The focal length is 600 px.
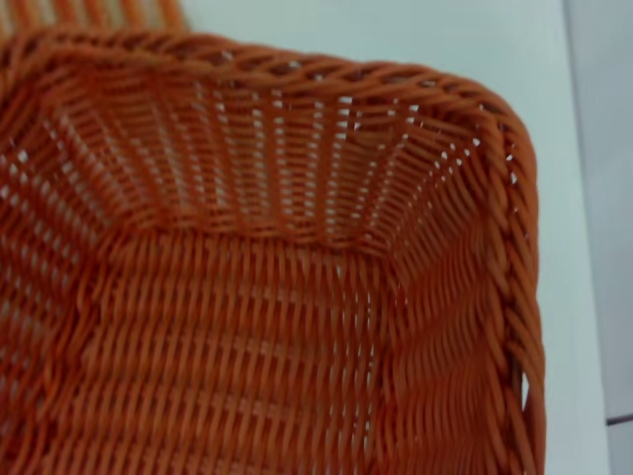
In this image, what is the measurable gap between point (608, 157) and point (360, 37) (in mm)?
184

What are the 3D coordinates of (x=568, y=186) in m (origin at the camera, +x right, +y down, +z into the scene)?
(0.166, -0.036, 0.410)

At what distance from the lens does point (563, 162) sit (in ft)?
1.368

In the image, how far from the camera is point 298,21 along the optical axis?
38.3cm

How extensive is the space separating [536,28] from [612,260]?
19.8cm

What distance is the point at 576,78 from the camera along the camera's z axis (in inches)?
18.06

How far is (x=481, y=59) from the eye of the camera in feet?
1.396

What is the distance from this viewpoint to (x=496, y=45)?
43.8 centimetres

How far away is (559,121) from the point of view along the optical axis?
433 millimetres

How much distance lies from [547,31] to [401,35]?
0.459 feet

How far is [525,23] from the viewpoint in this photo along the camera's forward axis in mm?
461

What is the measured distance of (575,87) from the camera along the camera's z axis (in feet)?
1.492

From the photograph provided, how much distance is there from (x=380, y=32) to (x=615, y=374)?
0.256 meters

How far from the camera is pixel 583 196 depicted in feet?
1.351

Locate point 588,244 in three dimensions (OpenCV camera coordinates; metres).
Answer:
(0.174, 0.004, 0.396)

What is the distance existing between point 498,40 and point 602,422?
269mm

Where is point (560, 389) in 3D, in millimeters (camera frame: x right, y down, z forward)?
(135, 86, 344)
